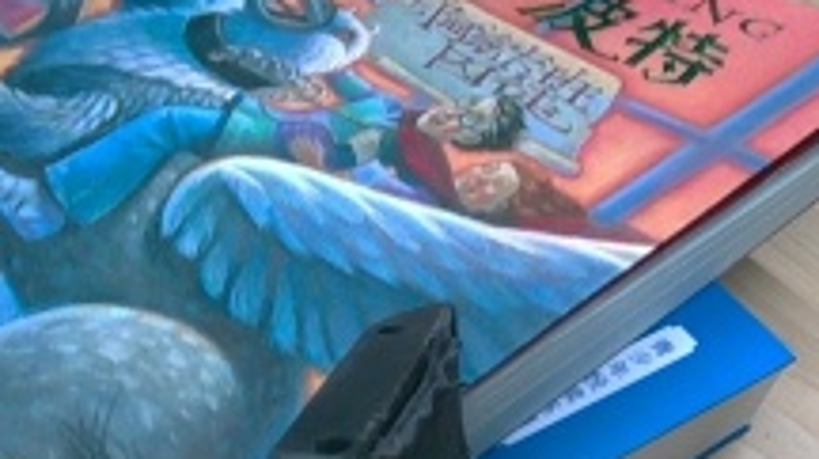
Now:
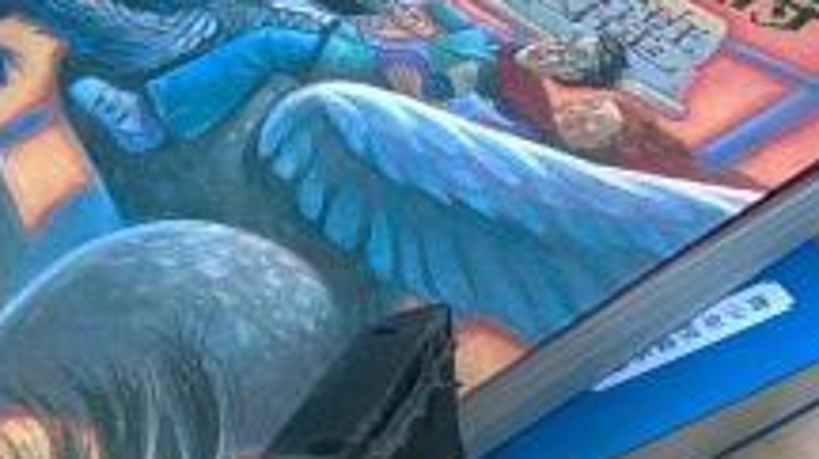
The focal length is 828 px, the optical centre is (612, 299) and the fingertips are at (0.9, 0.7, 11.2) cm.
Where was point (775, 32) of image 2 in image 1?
[665, 87]
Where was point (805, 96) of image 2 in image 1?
[693, 149]
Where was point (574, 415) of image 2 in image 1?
out of view
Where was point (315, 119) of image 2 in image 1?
[217, 196]
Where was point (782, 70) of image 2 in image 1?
[672, 124]
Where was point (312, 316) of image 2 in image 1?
[217, 394]
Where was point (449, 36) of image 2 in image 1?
[351, 105]
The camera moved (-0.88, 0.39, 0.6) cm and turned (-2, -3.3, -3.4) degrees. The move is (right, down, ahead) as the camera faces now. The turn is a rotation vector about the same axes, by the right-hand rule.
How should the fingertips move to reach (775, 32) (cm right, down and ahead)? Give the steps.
Match in image 1: (665, 87)
Lens distortion: small
Corrected for the turn = (665, 87) rotated by (2, 3.3, 3.4) degrees = (727, 60)
Parallax in x = 727 - 775 = -48 px
Pixels from centre = 727 - 612 = 115 px
Depth = (focal length * move right - pixels from centre * move ahead) / parallax = (828 * (-0.88) - 115 * 0.6) / (-48) = (-728.64 - 69) / (-48) = -797.64 / (-48) = 16.6 cm
Right of the camera = (x - centre x) * depth / focal length = (775 - 612) * 16.6 / 828 = 3.3 cm
Down from the camera = (y - centre y) * depth / focal length = (32 - 299) * 16.6 / 828 = -5.4 cm
Offset = (right, down, depth) - fingertips = (3.3, -5.4, 16.6) - (0.9, 0.7, 11.2) = (2.4, -6.1, 5.4) cm
Would the fingertips close on that exact spot? no
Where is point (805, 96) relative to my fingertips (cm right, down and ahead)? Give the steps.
Match in image 1: (693, 149)
Lens distortion: small
Corrected for the turn = (693, 149) rotated by (2, 3.3, 3.4) degrees = (752, 124)
Parallax in x = 752 - 805 = -53 px
Pixels from centre = 752 - 612 = 140 px
Depth = (focal length * move right - pixels from centre * move ahead) / parallax = (828 * (-0.88) - 140 * 0.6) / (-53) = (-728.64 - 84) / (-53) = -812.64 / (-53) = 15.3 cm
Right of the camera = (x - centre x) * depth / focal length = (805 - 612) * 15.3 / 828 = 3.6 cm
Down from the camera = (y - centre y) * depth / focal length = (96 - 299) * 15.3 / 828 = -3.8 cm
Offset = (right, down, depth) - fingertips = (3.6, -3.8, 15.3) - (0.9, 0.7, 11.2) = (2.7, -4.5, 4.1) cm
Would the fingertips close on that exact spot? no
